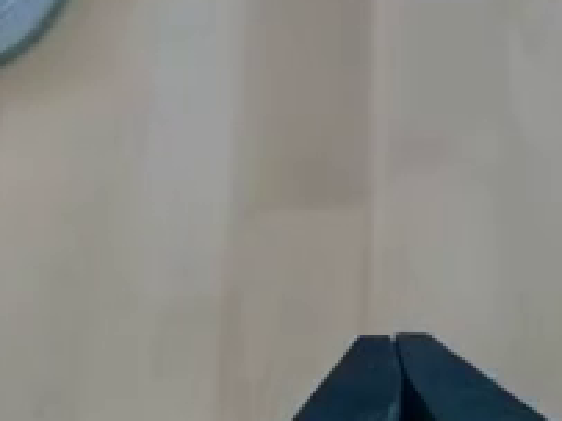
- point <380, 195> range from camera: 294 mm.
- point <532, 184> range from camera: 284 mm.
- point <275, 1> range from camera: 336 mm.
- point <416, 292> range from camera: 277 mm.
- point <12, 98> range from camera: 343 mm.
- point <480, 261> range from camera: 277 mm.
